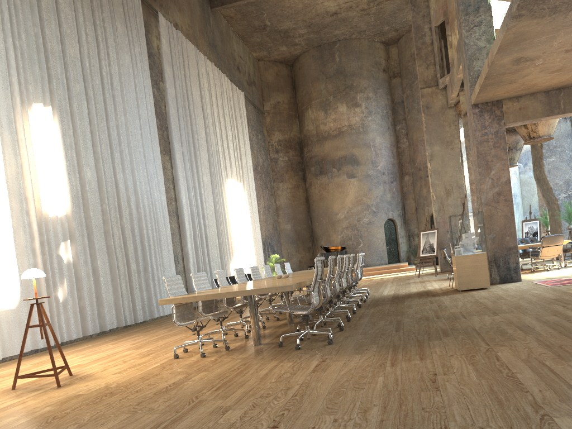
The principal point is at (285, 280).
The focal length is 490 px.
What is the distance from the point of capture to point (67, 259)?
9.19m

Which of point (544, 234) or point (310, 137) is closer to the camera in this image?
point (544, 234)

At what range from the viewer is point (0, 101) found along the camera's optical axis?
806 cm

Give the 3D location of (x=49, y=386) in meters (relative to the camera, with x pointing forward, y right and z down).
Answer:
(5.28, -2.54, 1.13)

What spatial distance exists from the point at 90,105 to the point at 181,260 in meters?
5.05

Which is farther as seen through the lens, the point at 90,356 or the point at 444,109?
the point at 444,109

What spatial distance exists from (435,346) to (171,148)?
11473mm

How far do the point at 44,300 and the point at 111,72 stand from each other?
5929 millimetres

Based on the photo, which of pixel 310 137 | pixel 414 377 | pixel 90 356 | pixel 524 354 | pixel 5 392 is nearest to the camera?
pixel 414 377

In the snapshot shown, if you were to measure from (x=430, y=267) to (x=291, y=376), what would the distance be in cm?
1930

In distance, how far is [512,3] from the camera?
20.8 ft

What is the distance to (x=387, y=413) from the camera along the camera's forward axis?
9.91 ft

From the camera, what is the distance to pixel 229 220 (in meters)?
18.0

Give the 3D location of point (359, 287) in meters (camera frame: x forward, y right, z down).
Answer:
(15.07, 2.26, 0.20)

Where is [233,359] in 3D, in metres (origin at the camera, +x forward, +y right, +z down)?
(5.50, -0.59, 0.88)

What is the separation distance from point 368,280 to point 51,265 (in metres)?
12.2

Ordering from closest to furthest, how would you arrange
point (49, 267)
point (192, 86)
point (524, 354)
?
point (524, 354) → point (49, 267) → point (192, 86)

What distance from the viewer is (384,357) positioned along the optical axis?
464cm

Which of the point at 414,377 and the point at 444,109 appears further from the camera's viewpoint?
the point at 444,109

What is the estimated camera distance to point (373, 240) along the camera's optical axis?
80.1 feet

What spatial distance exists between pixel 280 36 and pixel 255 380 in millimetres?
22224

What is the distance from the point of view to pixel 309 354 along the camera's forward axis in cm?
524

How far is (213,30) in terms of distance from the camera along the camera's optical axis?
62.9ft
